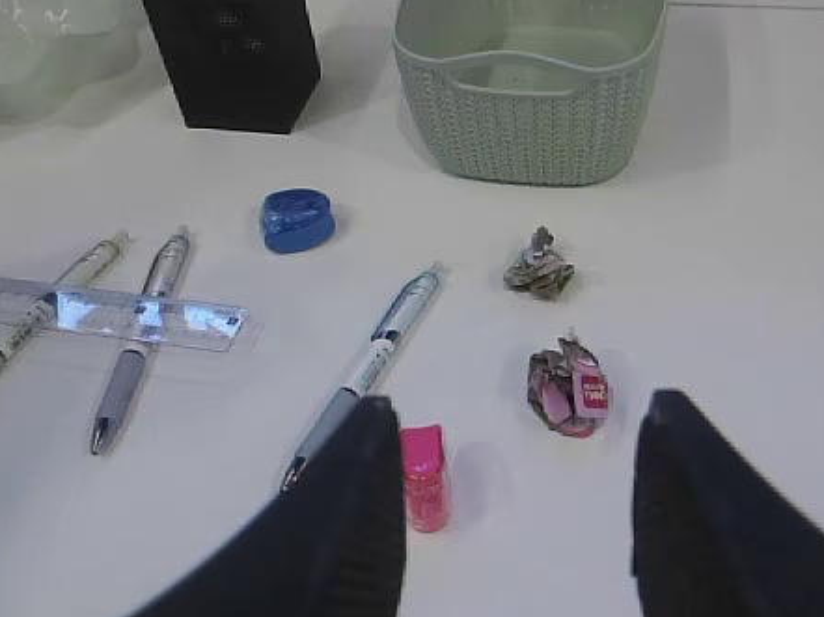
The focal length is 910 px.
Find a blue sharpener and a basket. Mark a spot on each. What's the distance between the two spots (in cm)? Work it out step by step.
Blue sharpener: at (297, 215), depth: about 50.8 cm
Basket: at (528, 30), depth: about 68.0 cm
Difference across the image: about 19.0 cm
Depth difference = 68.0 - 50.8 = 17.2 cm
Straight-line distance = sqrt(difference across the image^2 + depth difference^2) = sqrt(19.0^2 + 17.2^2) = 25.6 cm
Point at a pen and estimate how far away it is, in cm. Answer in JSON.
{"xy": [131, 366], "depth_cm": 45.0}
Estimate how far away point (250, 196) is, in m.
0.56
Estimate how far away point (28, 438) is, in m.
0.43
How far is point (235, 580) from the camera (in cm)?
7.6
